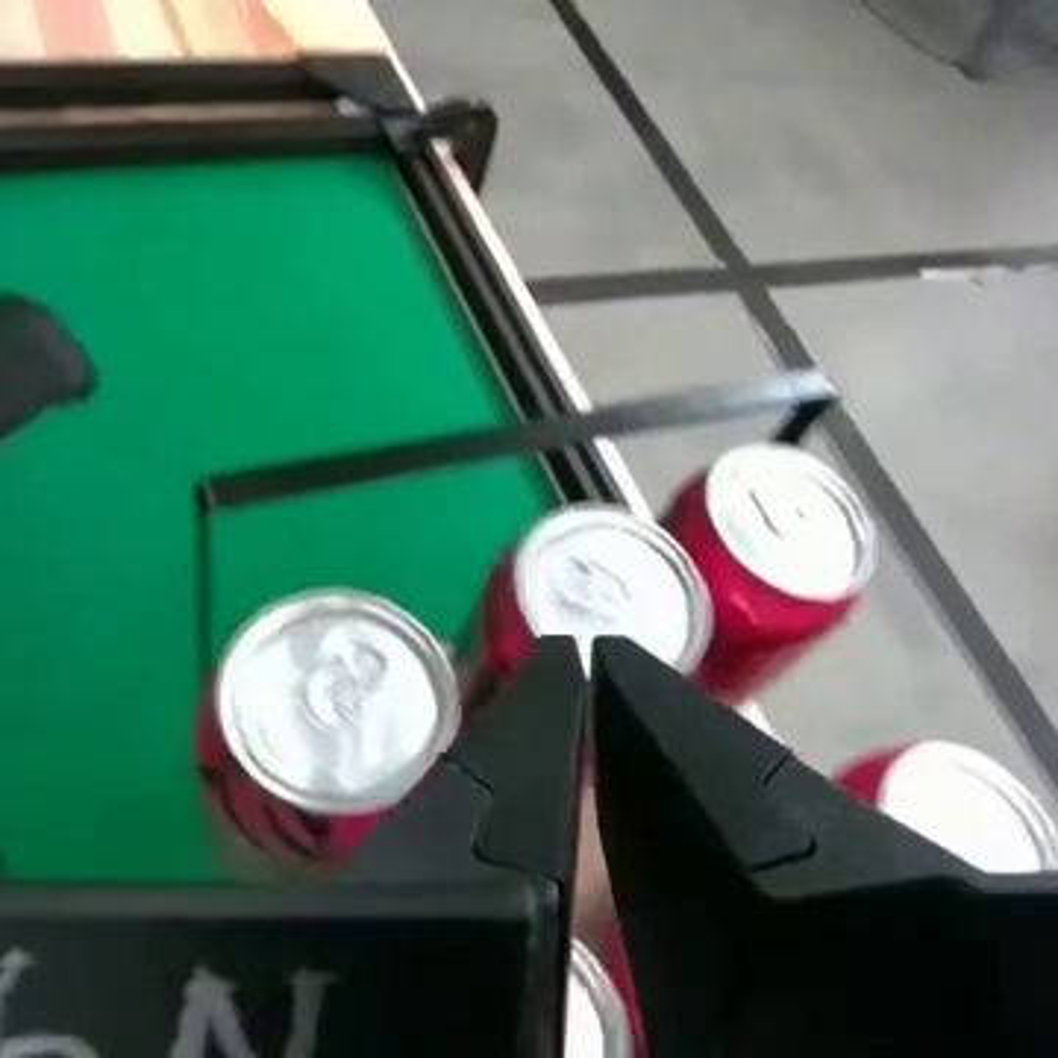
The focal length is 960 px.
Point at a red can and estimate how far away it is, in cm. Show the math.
Position in the image: (598, 577)
Opposite edges: (480, 612), (698, 577)
Size in the image = √((698 - 480)² + (612 - 577)²) = 221 px
Real size ≈ 6.1 cm
Distance from the camera = focal length · real size / size in the image = 960 · 6.1 / 221 = 26.5 cm
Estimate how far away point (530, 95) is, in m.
2.19
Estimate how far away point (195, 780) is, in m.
0.36
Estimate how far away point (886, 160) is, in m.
2.42
